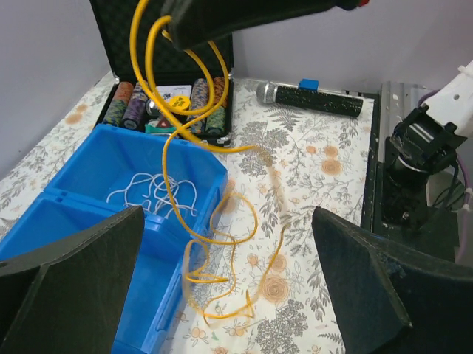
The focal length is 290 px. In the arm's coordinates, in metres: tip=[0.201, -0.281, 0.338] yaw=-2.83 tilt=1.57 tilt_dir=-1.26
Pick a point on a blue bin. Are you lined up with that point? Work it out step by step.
Blue bin: pixel (89, 158)
Spot straight below the gripper: (245, 339)
Gap right in the picture ≈ -0.255 m
Gap up in the picture ≈ 0.255 m
Picture right, in the arm's axes = (cos(yaw), sin(yaw)) = (cos(-2.83), sin(-2.83)) = (-0.952, -0.307)
Picture up, in the arm's axes = (-sin(yaw), cos(yaw)) = (0.307, -0.952)
Move = gap right * picture right + gap up * picture up = -0.255 * (-0.952, -0.307) + 0.255 * (0.307, -0.952) = (0.321, -0.164) m
New position = tip + move = (0.201, -0.281) + (0.321, -0.164) = (0.522, -0.445) m
Length of the move = sqrt(0.321^2 + (-0.164)^2) = 0.360 m
Lined up (within 0.02 m)? 0.360 >= 0.02, so no
